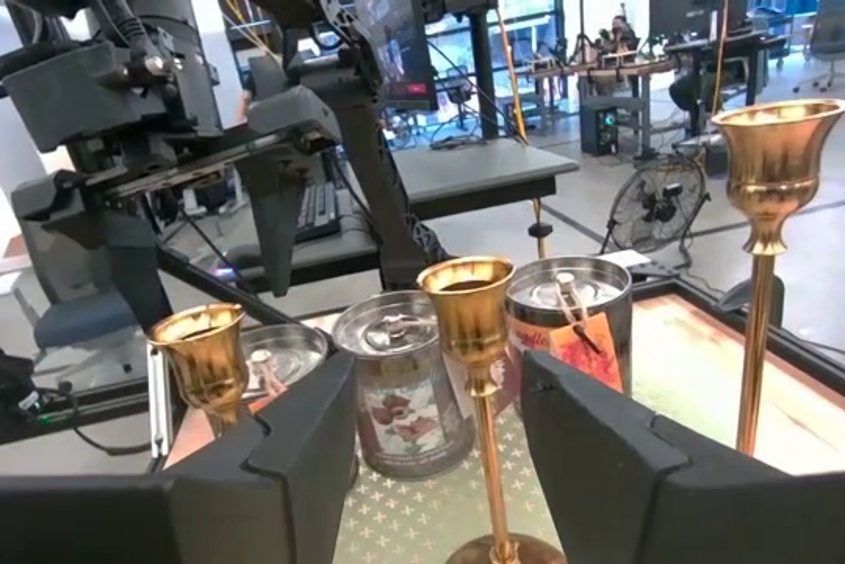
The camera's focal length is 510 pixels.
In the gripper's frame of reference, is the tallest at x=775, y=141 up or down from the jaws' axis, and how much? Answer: It's 4.2cm up in the gripper's frame.
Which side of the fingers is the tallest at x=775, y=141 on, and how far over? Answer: I'd say 10.5cm to the right.
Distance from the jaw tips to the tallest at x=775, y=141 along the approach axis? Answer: Around 6.2cm to go.
